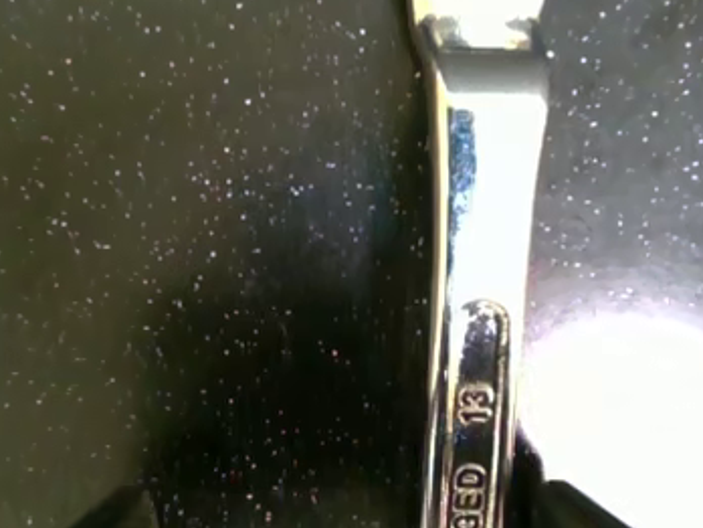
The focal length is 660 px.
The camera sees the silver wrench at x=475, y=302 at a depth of 0.090 metres.
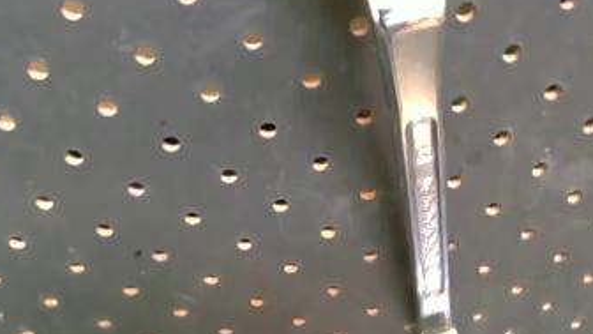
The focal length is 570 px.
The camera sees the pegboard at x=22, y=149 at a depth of 0.150 metres.
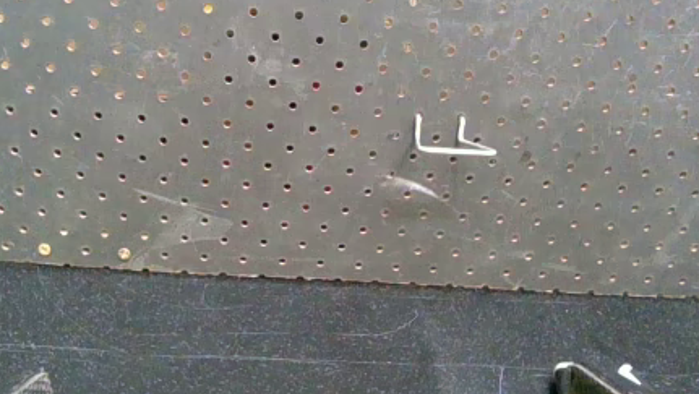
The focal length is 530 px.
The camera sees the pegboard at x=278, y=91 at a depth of 0.313 metres.
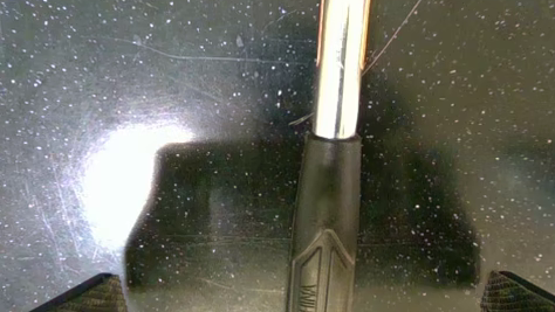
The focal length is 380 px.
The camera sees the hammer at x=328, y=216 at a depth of 0.084 metres.
